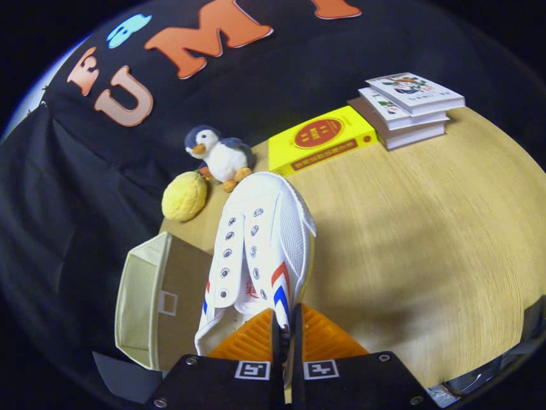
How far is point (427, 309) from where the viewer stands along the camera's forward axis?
0.180m

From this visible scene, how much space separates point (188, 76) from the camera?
532 millimetres

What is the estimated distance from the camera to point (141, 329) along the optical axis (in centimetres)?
29.5

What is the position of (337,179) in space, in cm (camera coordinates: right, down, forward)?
(12.8, -6.1, 40.4)

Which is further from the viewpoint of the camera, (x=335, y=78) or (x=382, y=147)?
(x=335, y=78)

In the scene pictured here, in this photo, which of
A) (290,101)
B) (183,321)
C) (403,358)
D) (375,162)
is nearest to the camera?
(403,358)

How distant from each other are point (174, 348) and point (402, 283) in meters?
0.332

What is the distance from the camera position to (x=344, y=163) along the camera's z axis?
0.419 meters

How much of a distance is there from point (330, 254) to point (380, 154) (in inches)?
10.23

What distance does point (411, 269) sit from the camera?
0.228 m

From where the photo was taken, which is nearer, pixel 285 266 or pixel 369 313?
pixel 285 266

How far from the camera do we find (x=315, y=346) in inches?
3.03

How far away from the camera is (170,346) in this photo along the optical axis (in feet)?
0.616

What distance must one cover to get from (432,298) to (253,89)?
2.454 ft

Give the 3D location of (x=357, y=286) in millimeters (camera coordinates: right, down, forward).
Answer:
(120, 132, 258)

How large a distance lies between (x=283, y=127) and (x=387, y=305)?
0.685 meters

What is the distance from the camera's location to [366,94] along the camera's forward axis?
0.433m

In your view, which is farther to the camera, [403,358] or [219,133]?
[219,133]

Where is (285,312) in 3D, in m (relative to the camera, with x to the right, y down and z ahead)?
(0.007, 0.074, 0.110)

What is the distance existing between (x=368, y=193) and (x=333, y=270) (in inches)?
6.69

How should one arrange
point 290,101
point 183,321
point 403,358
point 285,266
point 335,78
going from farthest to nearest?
point 290,101 > point 335,78 > point 183,321 > point 403,358 > point 285,266

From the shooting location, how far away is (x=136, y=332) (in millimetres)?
278

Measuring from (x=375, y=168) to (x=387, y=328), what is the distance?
32.4 cm
